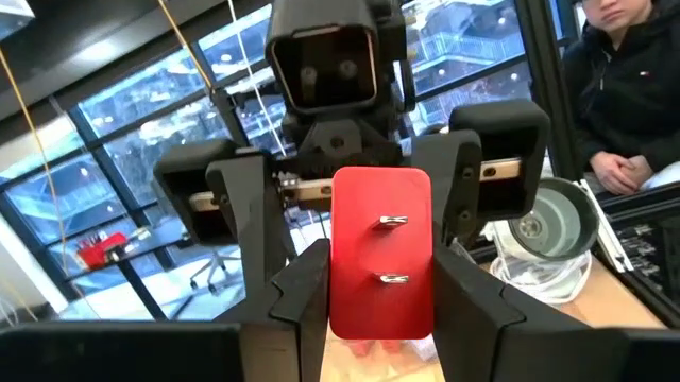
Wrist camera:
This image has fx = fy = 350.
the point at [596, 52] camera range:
3.3ft
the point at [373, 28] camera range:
0.5ft
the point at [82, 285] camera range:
13.8ft
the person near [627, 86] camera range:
3.2ft
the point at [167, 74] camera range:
10.9ft
